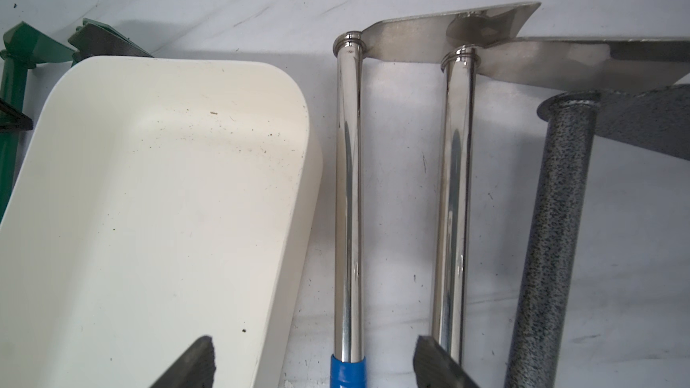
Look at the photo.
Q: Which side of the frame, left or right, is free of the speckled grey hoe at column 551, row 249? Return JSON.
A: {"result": "left"}
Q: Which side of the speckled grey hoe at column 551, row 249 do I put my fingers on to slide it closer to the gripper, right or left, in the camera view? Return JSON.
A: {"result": "right"}
